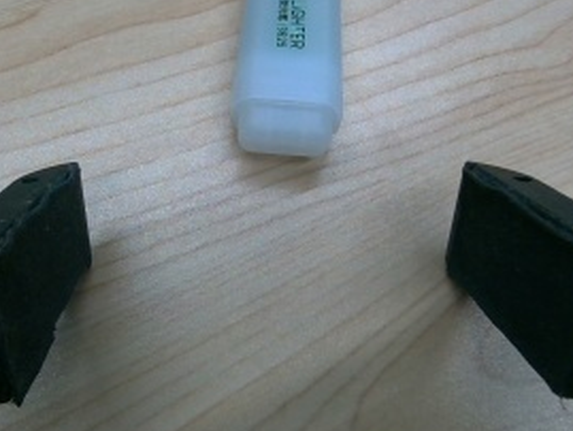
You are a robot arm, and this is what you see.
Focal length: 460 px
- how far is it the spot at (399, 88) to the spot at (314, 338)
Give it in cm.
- approx. 6.9 cm
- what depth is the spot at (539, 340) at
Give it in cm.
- approx. 7.7 cm
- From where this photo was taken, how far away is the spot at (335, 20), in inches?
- approx. 4.6 in
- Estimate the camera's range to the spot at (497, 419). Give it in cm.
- approx. 9.6 cm
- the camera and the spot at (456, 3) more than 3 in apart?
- yes
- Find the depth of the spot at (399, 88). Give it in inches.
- approx. 4.9 in
